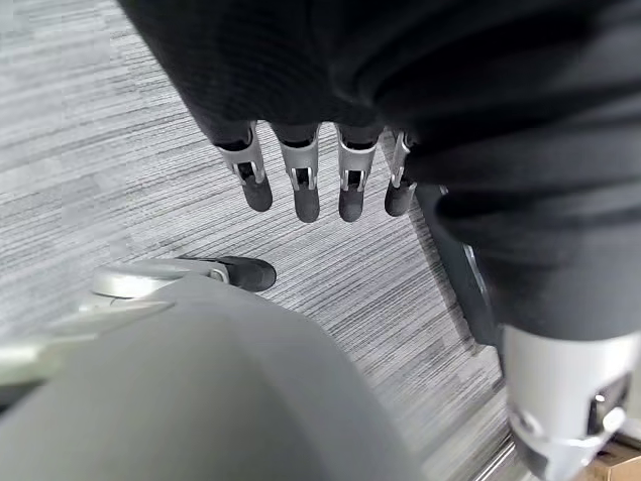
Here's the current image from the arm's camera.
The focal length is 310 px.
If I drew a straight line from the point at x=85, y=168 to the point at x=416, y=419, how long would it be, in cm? 72.0 centimetres or so.
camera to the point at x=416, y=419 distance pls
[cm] About 61.5 centimetres from the camera.
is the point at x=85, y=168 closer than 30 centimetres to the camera Nope
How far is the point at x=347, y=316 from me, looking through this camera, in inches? The point at x=347, y=316 sits about 23.1 inches away.
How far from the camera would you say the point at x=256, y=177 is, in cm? Maybe 14.7 centimetres.
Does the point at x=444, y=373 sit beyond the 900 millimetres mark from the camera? Nope
